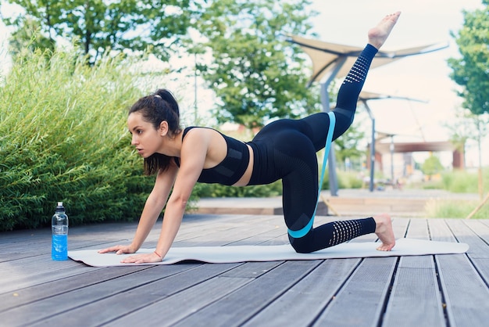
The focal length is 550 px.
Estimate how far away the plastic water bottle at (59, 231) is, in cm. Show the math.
Opposite edges: (60, 201), (59, 260)
Physical size ≈ 33.2 cm
Apparent size = √((60 - 59)² + (260 - 201)²) = 59 px
Distance = focal length · physical size / apparent size = 550 · 33.2 / 59 = 309.5 cm
